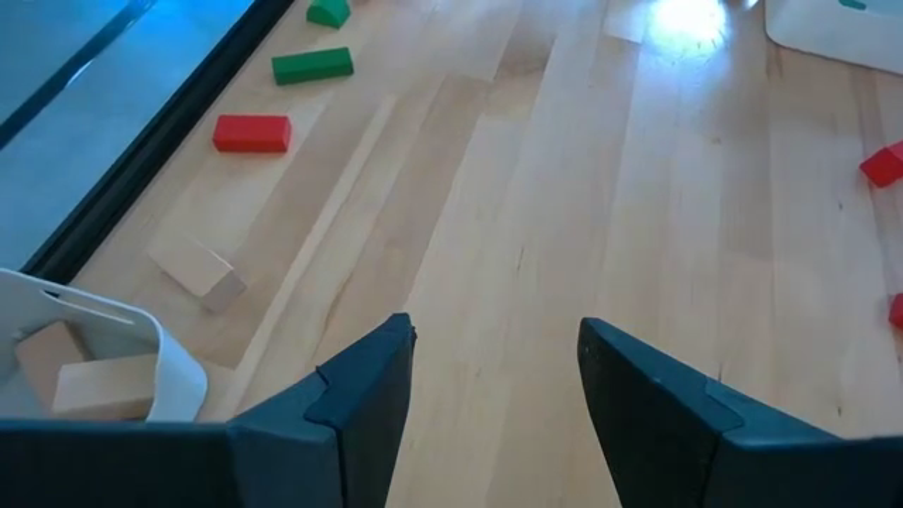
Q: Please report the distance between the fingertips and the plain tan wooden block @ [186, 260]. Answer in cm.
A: 29.1 centimetres
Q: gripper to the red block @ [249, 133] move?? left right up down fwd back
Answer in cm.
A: left: 19.2 centimetres; up: 2.3 centimetres; forward: 31.3 centimetres
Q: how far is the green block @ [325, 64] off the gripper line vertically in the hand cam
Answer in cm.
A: up: 8.3 centimetres
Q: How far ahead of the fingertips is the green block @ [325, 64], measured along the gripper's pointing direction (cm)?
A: 38.7 centimetres
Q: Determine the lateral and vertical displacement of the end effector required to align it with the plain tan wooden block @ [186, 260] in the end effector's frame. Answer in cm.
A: left: 20.1 centimetres; down: 5.5 centimetres
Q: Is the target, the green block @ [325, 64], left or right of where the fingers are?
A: left
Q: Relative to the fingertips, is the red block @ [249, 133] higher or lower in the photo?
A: higher
